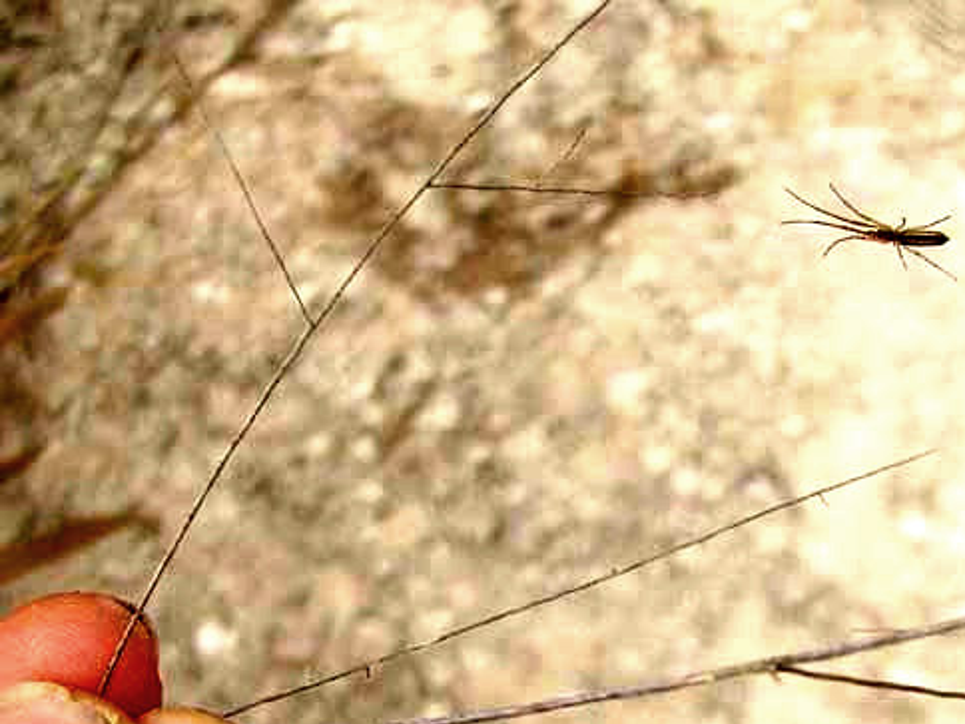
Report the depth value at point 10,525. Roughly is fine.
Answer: Maybe 0.31 m.
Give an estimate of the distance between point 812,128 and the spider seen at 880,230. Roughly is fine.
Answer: They're about 0.02 m apart.
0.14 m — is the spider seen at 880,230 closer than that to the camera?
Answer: no
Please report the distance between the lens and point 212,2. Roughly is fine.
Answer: 0.35 m, roughly.
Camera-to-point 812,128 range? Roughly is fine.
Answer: Close to 0.32 m.
